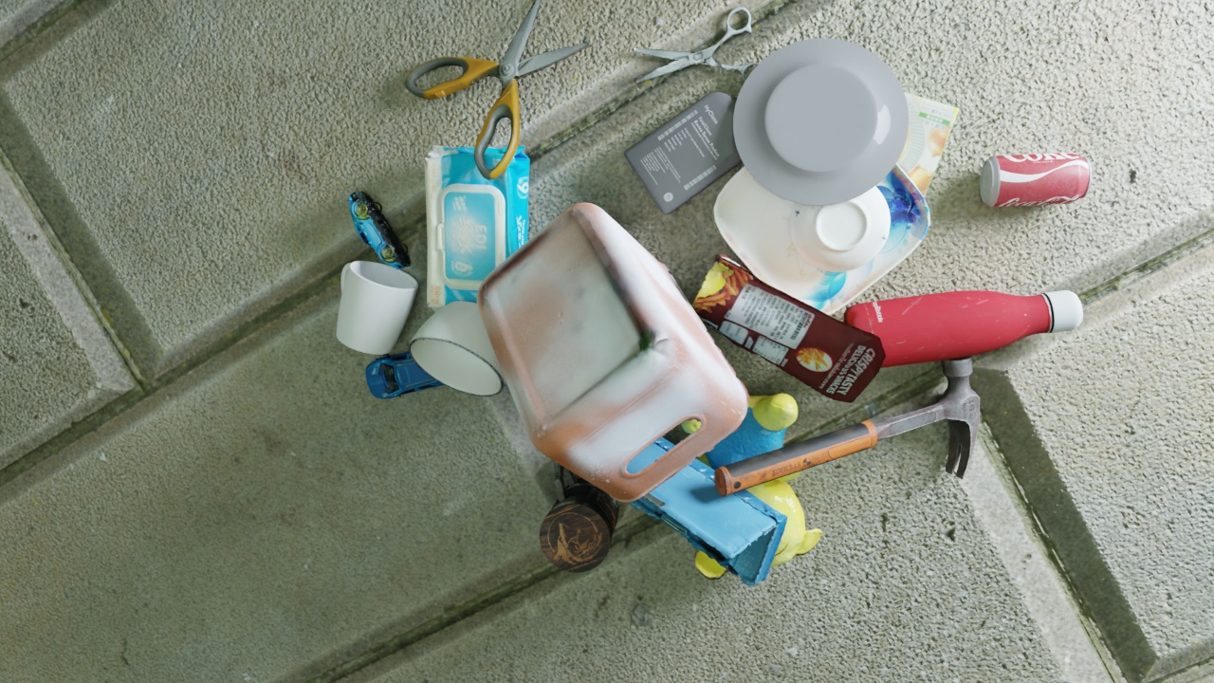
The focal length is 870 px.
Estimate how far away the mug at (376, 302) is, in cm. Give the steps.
Edges: (376, 262), (377, 355)
Actual span: about 11.0 cm
Apparent span = sqrt((377 - 376)^2 + (355 - 262)^2) = 93 px
Depth = focal length * actual span / apparent span = 870 * 11.0 / 93 = 102.9 cm
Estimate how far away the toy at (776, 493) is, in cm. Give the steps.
Edges: (751, 396), (783, 564)
Actual span: about 19.5 cm
Apparent span = sqrt((783 - 751)^2 + (564 - 396)^2) = 171 px
Depth = focal length * actual span / apparent span = 870 * 19.5 / 171 = 99.2 cm
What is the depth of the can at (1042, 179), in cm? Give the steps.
Edges: (980, 181), (1090, 178)
Actual span: about 11.6 cm
Apparent span = sqrt((1090 - 980)^2 + (181 - 178)^2) = 110 px
Depth = focal length * actual span / apparent span = 870 * 11.6 / 110 = 91.7 cm
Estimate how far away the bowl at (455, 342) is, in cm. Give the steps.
Edges: (461, 301), (461, 391)
Actual span: about 10.2 cm
Apparent span = 391 - 301 = 90 px
Depth = focal length * actual span / apparent span = 870 * 10.2 / 90 = 98.6 cm
